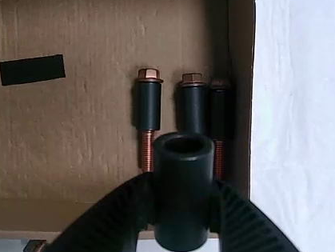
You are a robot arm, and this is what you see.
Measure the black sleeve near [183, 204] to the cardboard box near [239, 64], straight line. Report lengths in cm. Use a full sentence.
As the crow flies, the black sleeve near [183, 204] to the cardboard box near [239, 64] is 13 cm.

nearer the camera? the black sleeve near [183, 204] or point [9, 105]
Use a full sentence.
Of point [9, 105] and the black sleeve near [183, 204], the one nearer the lens is the black sleeve near [183, 204].

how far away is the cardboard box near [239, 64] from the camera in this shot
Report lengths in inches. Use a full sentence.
In camera coordinates, the cardboard box near [239, 64] has a depth of 9 in.

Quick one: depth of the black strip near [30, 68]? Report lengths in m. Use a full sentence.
The camera sees the black strip near [30, 68] at a depth of 0.27 m.

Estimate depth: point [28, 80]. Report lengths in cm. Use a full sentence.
The estimated depth of point [28, 80] from the camera is 27 cm.

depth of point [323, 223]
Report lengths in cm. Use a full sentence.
The distance between the lens and point [323, 223] is 25 cm.

